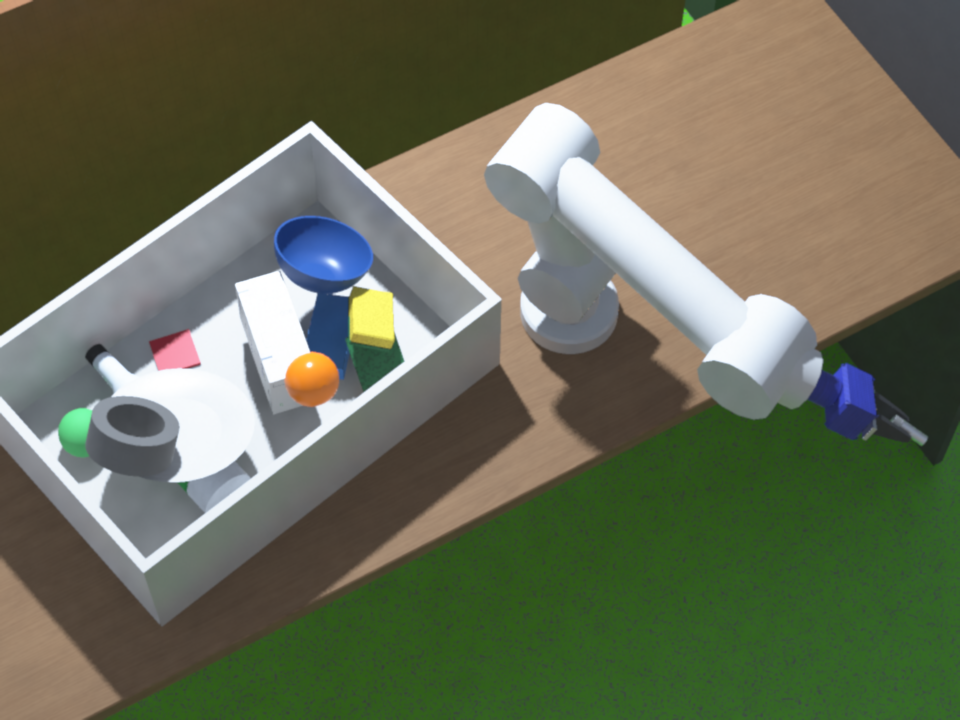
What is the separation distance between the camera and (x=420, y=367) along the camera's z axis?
2.646 metres

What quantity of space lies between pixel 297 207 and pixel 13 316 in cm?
68.3

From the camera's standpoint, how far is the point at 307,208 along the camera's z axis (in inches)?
116.48

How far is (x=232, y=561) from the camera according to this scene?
264.1 centimetres

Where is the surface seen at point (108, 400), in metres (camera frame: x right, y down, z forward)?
(-0.485, 0.053, 2.610)

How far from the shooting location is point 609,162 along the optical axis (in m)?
3.007

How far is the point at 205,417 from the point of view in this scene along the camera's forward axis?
8.806 ft

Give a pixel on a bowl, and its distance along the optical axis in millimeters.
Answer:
(321, 254), 2806 millimeters

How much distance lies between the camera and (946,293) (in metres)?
3.232

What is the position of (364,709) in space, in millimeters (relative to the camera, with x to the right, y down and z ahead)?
(-192, 580, 3316)

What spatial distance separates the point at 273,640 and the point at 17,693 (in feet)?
2.759

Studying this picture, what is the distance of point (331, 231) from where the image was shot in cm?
280.4

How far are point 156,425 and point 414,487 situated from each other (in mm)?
362

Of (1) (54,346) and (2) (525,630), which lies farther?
(2) (525,630)

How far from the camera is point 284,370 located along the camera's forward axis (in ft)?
8.765

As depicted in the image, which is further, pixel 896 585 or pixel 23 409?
pixel 896 585

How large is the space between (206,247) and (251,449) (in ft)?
0.995

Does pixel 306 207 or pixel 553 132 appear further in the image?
pixel 306 207
